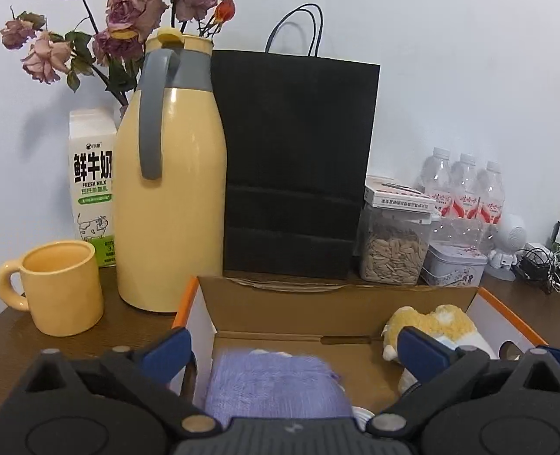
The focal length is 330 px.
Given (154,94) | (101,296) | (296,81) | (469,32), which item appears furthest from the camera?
(469,32)

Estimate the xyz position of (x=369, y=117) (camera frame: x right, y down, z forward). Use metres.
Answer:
(0.122, -0.153, 0.420)

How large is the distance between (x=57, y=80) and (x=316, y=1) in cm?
43.4

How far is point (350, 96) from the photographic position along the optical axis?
0.416 meters

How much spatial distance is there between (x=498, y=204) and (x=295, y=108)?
423 mm

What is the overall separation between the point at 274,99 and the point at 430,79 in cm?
30.7

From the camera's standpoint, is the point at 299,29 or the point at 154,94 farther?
the point at 299,29

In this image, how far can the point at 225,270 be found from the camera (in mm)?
480

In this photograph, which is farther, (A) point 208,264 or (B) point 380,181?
(B) point 380,181

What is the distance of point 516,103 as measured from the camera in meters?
0.510

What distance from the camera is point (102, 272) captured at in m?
0.421

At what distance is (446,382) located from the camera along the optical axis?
7.0 cm

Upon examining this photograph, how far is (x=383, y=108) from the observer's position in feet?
1.735

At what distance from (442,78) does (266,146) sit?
365 millimetres

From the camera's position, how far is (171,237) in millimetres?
328

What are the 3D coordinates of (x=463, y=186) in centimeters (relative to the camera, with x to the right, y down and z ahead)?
(34.3, -8.2, 53.8)

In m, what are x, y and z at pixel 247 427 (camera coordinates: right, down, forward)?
(-0.007, 0.040, 0.056)

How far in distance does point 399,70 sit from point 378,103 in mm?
77

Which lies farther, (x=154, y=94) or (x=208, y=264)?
(x=208, y=264)

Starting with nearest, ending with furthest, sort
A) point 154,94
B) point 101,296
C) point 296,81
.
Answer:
point 154,94 → point 101,296 → point 296,81

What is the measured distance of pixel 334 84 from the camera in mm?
416

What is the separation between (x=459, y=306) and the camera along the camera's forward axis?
1.099 feet
